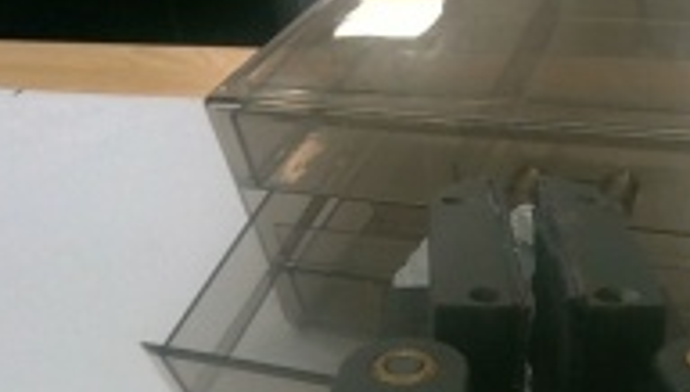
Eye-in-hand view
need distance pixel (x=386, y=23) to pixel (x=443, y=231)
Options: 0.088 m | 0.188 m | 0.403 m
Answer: 0.188 m
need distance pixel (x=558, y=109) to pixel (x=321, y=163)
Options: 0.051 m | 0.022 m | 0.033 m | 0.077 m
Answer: 0.077 m
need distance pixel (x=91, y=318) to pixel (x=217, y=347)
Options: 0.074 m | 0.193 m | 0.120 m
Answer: 0.120 m
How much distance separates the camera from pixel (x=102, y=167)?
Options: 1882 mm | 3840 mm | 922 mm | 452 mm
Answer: 452 mm
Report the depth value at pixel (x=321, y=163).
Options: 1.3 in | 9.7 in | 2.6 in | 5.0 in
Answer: 9.7 in
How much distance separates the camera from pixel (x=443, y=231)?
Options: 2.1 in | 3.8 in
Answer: 3.8 in
